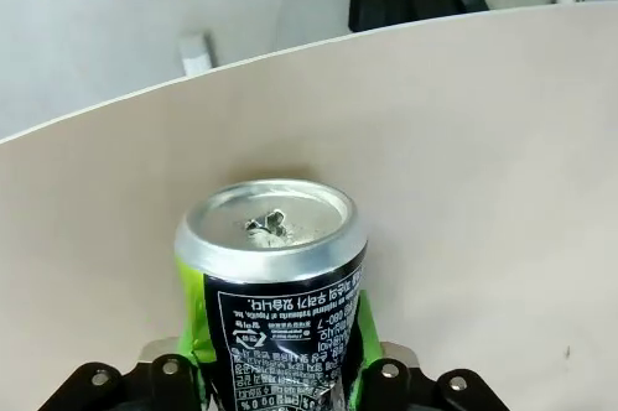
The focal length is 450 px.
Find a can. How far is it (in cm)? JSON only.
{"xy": [270, 250], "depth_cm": 10.4}
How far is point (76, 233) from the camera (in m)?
0.147
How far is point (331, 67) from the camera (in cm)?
12.8
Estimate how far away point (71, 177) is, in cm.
13.9
